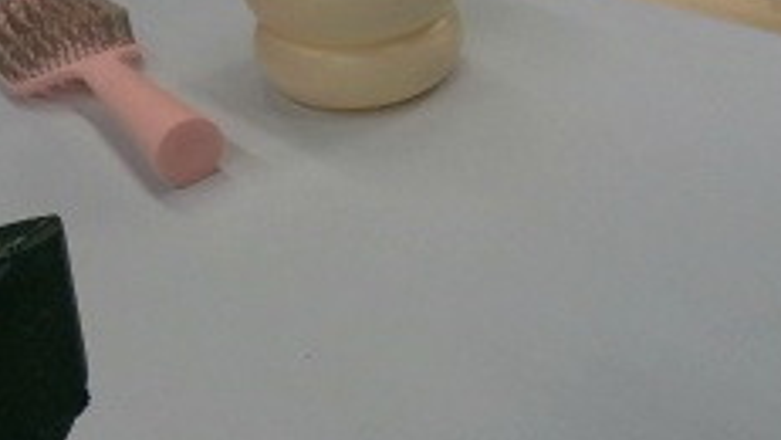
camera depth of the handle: 29.1 cm.
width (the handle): 2.2 cm.
